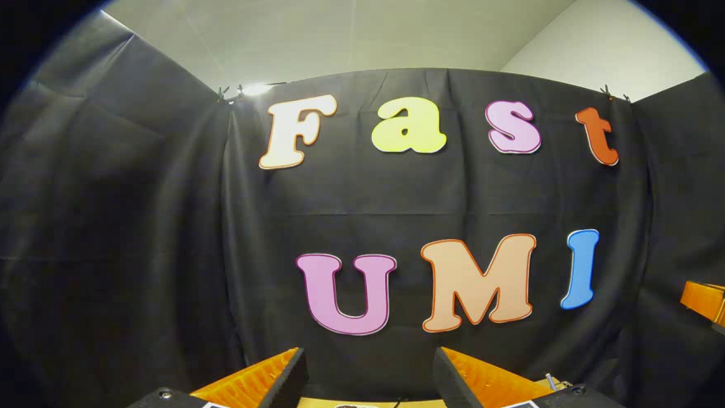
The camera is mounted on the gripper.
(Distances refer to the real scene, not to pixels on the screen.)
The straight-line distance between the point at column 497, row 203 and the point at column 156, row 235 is 93.3 centimeters.
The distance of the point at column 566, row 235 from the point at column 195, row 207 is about 115.3 centimeters.
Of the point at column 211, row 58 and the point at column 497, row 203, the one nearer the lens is the point at column 497, row 203.
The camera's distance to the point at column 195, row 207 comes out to 70.5 centimeters.
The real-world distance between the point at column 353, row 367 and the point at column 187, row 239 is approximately 67.6 centimeters.
